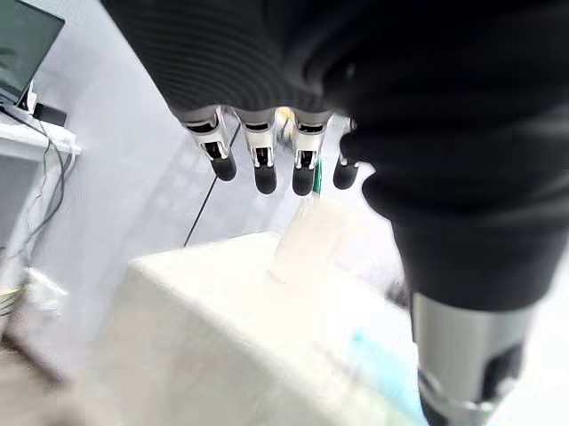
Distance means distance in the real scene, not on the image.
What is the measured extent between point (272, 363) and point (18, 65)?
99.3cm

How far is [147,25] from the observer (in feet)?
0.201

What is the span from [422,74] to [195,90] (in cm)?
6.1

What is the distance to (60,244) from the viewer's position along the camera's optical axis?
2.642ft

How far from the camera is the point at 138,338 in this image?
10.02 inches

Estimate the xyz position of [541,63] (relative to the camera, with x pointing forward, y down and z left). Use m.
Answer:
(0.040, -0.025, -0.037)

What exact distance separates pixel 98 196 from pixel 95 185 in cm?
3.5

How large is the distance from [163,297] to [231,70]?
0.764 feet

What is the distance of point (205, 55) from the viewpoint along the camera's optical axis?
0.066 metres

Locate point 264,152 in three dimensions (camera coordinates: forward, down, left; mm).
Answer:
(159, -45, 15)

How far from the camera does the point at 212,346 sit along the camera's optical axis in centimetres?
24.4

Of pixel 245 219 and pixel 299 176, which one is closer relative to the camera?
pixel 299 176

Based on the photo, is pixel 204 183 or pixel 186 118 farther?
pixel 204 183

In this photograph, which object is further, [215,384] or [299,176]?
[215,384]

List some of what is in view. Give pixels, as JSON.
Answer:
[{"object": "cup", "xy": [307, 244]}]

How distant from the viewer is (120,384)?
0.831 ft

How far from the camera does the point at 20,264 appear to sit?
32.21 inches

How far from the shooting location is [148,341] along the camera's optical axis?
0.253m
